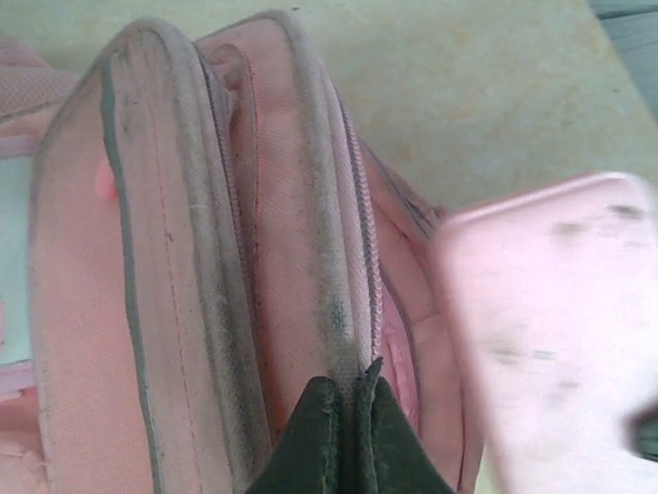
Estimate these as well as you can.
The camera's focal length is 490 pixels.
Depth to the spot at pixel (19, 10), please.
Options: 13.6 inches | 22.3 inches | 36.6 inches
13.6 inches
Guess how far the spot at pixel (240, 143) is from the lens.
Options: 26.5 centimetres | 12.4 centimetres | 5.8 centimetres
12.4 centimetres
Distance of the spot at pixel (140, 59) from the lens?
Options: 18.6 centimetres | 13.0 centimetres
13.0 centimetres
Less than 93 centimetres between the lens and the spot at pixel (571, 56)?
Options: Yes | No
Yes
